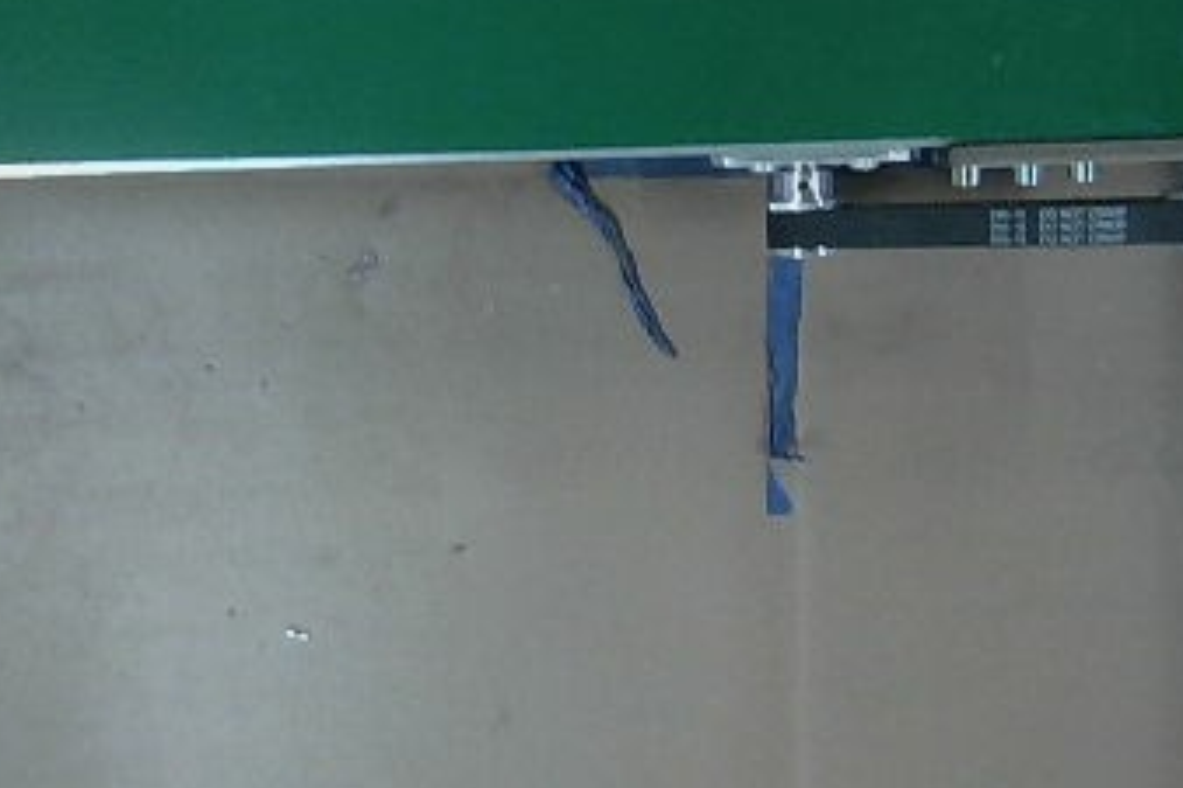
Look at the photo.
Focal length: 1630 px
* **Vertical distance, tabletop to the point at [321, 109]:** 2.8 in
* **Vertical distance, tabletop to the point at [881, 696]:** 0.0 in
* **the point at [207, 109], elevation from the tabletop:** 2.8 in
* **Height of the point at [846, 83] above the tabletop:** 2.8 in
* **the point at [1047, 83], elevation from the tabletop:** 2.8 in
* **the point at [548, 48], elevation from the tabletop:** 2.8 in
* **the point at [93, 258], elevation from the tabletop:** 0.0 in
